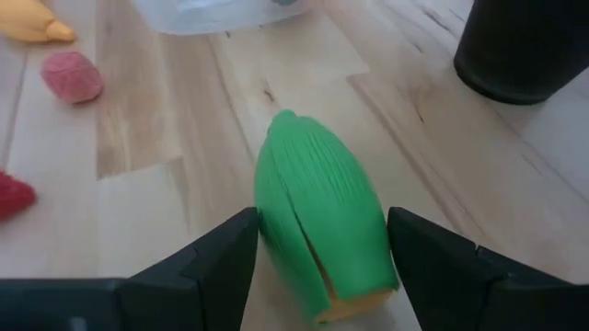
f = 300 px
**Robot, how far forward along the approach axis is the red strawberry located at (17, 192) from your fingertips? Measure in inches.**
roughly 1.1 inches

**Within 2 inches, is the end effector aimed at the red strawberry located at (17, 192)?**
no

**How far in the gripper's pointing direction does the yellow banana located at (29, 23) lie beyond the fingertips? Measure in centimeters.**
roughly 12.7 centimeters

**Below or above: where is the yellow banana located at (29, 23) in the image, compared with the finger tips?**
above

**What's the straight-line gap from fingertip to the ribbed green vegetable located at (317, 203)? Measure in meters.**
roughly 0.012 meters

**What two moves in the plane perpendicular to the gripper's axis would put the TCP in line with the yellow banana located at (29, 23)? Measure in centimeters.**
left 19.1 centimeters; up 7.7 centimeters

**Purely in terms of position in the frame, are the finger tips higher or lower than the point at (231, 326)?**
higher

